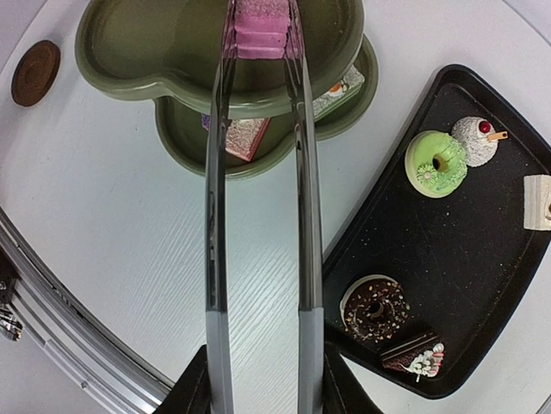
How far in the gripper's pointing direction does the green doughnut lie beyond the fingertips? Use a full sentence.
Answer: Measured along the approach axis, the fingertips are short of the green doughnut by 0.201 m.
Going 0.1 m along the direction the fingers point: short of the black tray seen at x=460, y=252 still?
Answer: Yes
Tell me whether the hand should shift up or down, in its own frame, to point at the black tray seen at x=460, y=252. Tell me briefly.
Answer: The gripper should go down.
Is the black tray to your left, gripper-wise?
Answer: No
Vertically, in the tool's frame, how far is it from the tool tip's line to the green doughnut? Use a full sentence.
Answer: The vertical component of the green doughnut's offset from the gripper axis, in the wrist image, is 0.017 m up.
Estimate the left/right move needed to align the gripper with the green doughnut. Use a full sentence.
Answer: The left-right offset of the green doughnut with respect to the end effector is 0.173 m to the right.
